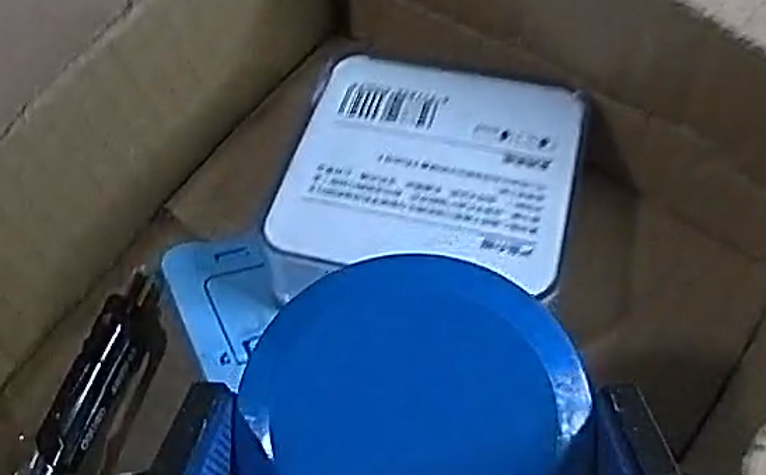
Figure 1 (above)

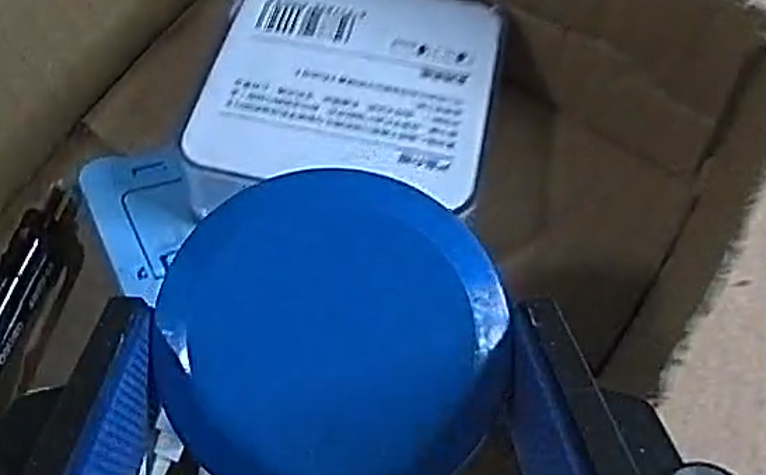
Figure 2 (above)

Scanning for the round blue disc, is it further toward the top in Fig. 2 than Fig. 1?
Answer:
Yes
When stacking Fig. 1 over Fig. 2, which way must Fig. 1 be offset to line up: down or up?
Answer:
Up
